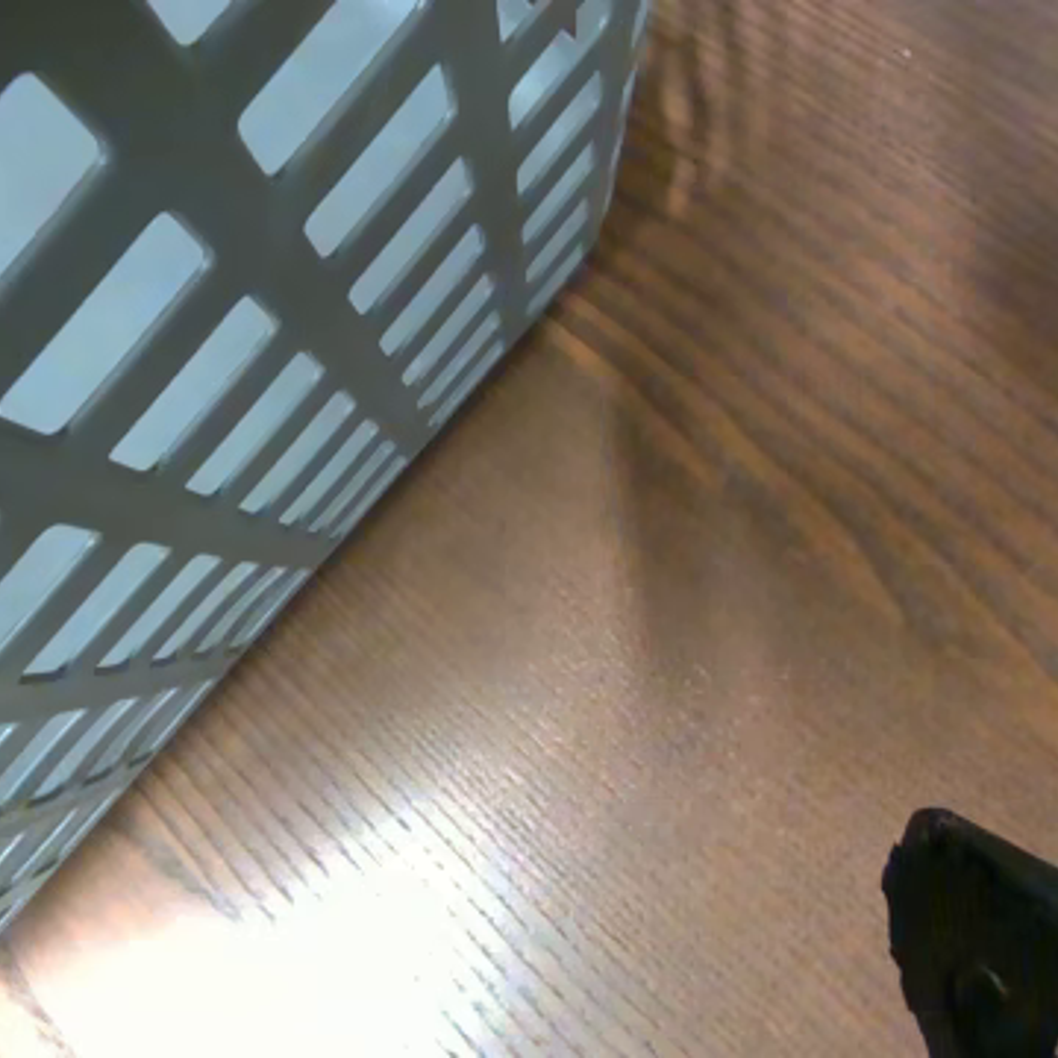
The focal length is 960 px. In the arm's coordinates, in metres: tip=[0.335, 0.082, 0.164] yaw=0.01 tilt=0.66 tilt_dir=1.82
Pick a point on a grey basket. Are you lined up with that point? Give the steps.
Grey basket: pixel (22, 327)
Going straight down, the gripper lands at: (525, 767)
Gap right in the image ≈ -0.030 m
Gap up in the image ≈ 0.048 m
Image right, in the arm's axes = (cos(yaw), sin(yaw)) = (cos(0.01), sin(0.01)) = (1.000, 0.010)
Image up, in the arm's axes = (-sin(yaw), cos(yaw)) = (-0.010, 1.000)
Move = gap right * image right + gap up * image up = -0.030 * (1.000, 0.010) + 0.048 * (-0.010, 1.000) = (-0.030, 0.048) m
Goal = tip + move = (0.335, 0.082) + (-0.030, 0.048) = (0.305, 0.130) m
Length of the move = sqrt((-0.030)^2 + 0.048^2) = 0.057 m
Lined up (within 0.02 m)? 0.057 >= 0.02, so no
